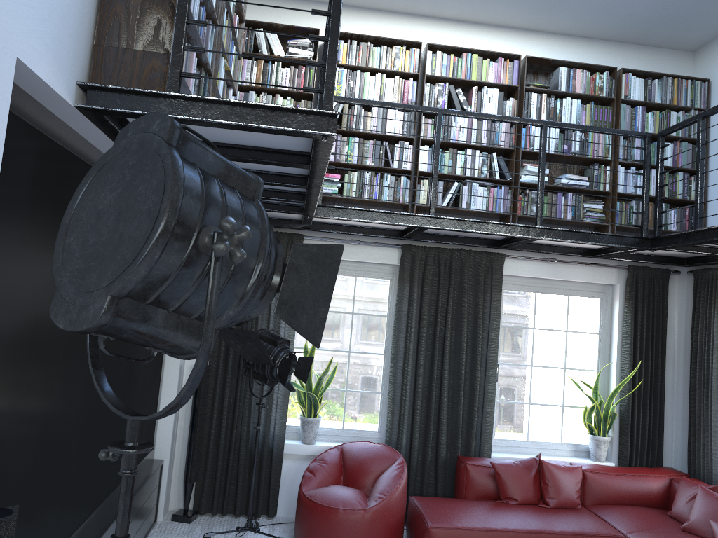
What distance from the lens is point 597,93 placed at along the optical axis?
220 inches

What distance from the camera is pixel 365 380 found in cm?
555

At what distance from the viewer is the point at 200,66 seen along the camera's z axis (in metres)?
3.29

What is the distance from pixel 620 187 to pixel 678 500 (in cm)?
260

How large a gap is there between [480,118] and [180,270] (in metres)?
4.12

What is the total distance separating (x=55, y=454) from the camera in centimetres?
271

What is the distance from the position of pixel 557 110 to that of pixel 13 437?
4.85m

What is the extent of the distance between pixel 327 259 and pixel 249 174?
23 centimetres

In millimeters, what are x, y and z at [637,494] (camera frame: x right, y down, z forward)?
(2287, 2059, 5110)

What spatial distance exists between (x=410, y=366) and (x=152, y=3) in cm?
376

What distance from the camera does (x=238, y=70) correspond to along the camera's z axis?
4641 millimetres

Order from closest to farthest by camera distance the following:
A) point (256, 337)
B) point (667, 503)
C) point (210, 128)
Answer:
point (256, 337) < point (210, 128) < point (667, 503)

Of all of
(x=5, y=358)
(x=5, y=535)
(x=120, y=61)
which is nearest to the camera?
(x=5, y=535)

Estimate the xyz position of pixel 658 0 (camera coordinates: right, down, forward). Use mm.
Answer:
(2482, -2020, 5145)

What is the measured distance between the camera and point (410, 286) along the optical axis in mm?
5418

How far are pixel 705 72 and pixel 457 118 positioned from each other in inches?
97.3

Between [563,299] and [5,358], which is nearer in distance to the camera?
[5,358]

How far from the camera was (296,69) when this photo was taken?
5315 mm

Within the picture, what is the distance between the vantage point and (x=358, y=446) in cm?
504

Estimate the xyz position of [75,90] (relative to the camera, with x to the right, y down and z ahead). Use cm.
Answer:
(-102, -55, 223)

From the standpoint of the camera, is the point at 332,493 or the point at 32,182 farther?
the point at 332,493

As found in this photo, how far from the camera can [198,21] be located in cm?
234

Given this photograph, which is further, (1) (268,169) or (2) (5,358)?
(1) (268,169)
